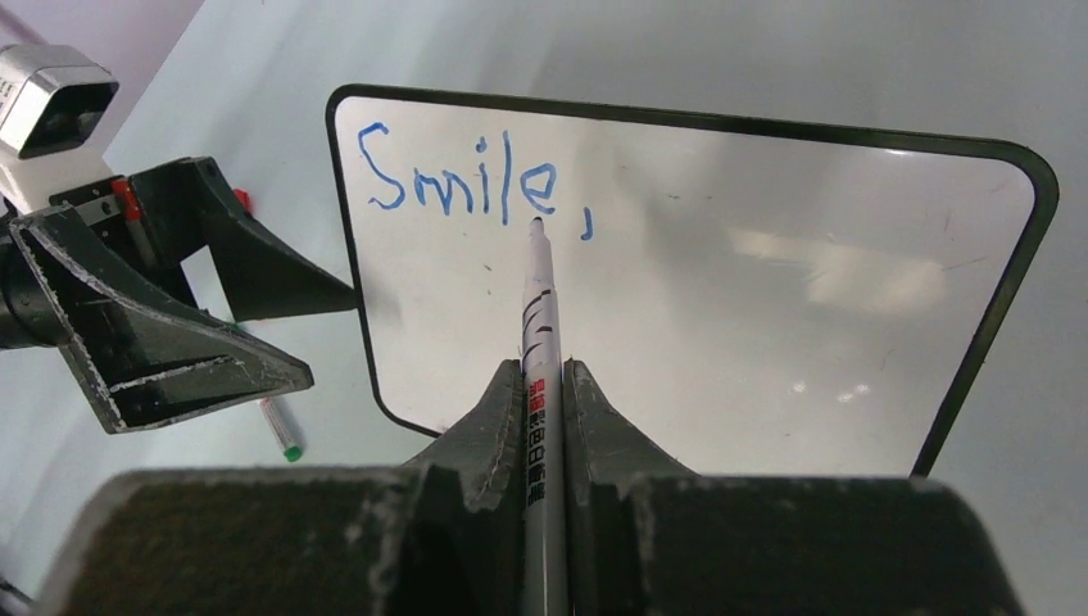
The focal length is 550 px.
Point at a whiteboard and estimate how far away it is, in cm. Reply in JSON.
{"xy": [787, 253], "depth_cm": 21.6}
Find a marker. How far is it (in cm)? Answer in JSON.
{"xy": [542, 365], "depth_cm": 12.6}
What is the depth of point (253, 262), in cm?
32.9
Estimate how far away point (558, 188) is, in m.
0.240
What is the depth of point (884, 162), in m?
0.190
